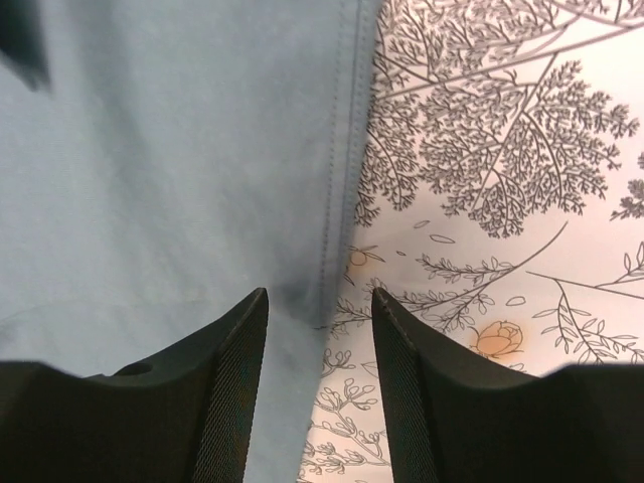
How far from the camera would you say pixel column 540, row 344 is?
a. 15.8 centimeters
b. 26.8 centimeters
a. 15.8 centimeters

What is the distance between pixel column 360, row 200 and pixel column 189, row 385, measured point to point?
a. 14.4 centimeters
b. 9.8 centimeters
b. 9.8 centimeters

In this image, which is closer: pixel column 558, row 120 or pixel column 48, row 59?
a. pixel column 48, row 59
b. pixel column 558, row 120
b. pixel column 558, row 120

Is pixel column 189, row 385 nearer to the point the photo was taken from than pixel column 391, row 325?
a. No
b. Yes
b. Yes

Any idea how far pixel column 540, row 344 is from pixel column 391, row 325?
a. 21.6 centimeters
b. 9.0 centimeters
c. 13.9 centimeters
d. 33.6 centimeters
b. 9.0 centimeters

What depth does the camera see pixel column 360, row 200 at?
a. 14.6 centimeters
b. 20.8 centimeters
a. 14.6 centimeters

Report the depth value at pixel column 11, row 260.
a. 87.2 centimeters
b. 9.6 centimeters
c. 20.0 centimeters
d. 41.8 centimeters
c. 20.0 centimeters

